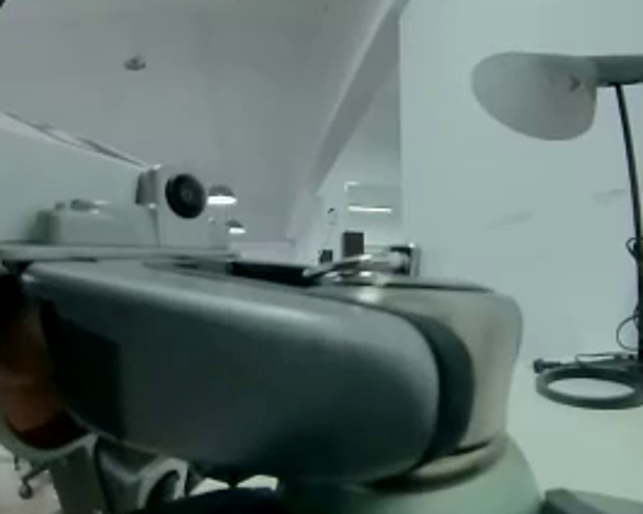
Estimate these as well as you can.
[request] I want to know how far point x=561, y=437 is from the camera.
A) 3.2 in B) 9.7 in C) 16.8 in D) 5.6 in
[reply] B) 9.7 in
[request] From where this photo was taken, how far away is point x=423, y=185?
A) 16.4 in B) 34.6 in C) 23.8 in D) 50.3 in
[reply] D) 50.3 in
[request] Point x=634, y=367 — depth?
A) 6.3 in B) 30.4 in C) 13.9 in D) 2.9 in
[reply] C) 13.9 in
